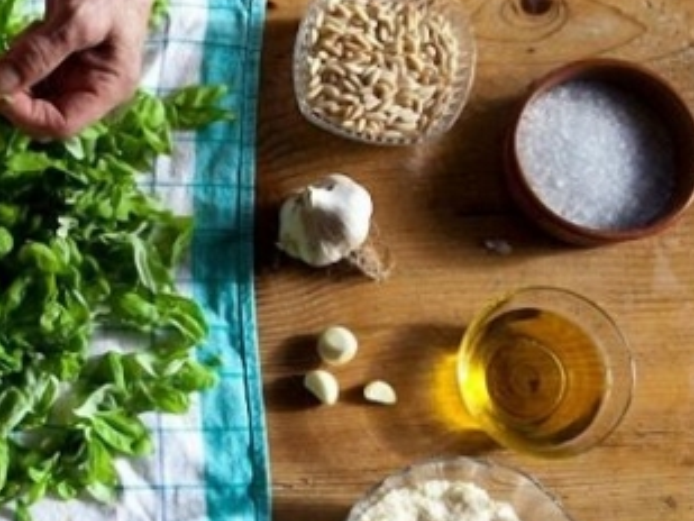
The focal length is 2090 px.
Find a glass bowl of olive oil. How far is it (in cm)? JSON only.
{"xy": [544, 371], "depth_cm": 112.3}
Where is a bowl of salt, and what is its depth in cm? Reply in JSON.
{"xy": [605, 153], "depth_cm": 112.5}
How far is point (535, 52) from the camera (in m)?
1.153
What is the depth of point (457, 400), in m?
1.119
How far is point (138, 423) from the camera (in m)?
1.095
